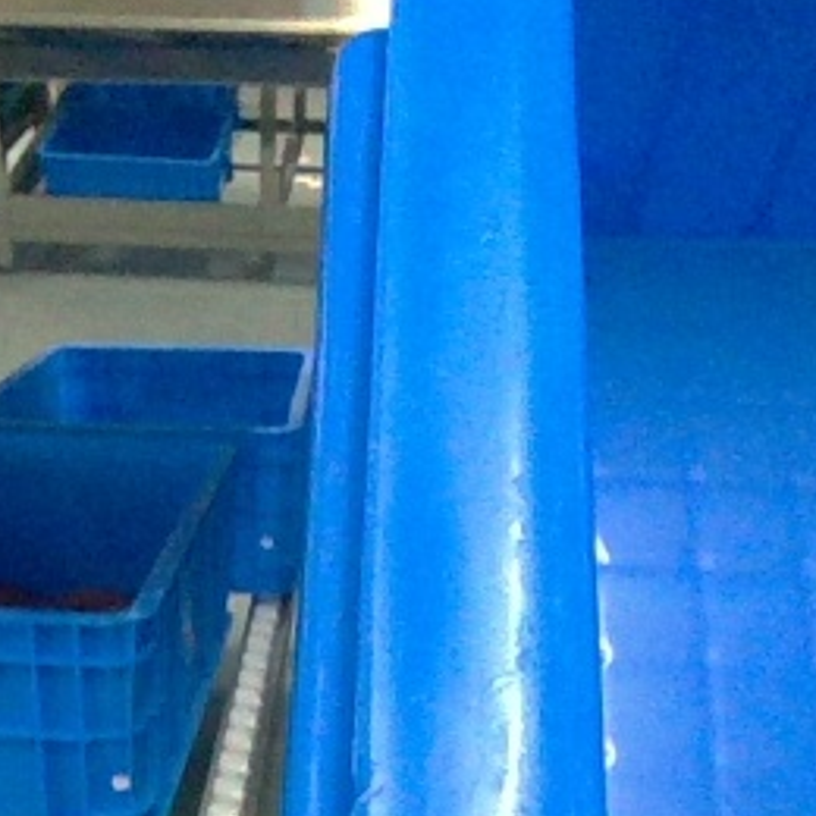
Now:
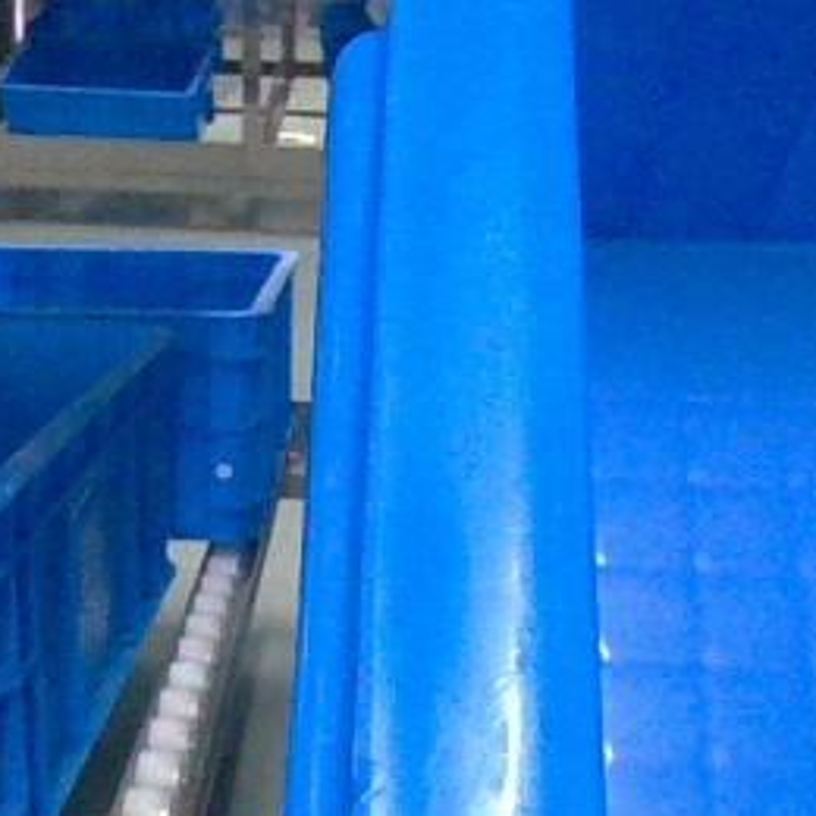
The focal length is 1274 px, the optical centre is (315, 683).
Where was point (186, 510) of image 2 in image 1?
[239, 571]
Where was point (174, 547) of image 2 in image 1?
[232, 600]
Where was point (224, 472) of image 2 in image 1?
[267, 543]
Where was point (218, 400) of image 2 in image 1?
[263, 489]
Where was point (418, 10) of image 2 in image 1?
moved
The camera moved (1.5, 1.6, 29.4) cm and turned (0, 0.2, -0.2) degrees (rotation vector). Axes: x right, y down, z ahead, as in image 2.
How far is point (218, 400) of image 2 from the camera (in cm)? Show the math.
Same point in image 1: (263, 489)
Lens distortion: small
Corrected for the turn = (263, 489) rotated by (0, -0.2, 0.2) degrees = (259, 489)
Shift in y = 489 − 400 = 89 px
Pixels from centre = 489 − 683 = -194 px
Depth = (focal length × move down − pixels from centre × move ahead) ÷ shift = (1274 × 1.6 − (-194) × 29.4) ÷ 89 = (2038.4 − (-5703.6)) ÷ 89 = 7742 ÷ 89 = 87.0 cm
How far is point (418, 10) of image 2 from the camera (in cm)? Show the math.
Same point in image 1: it moved, so can't triangulate
Estimated depth ≈ 10.8 cm
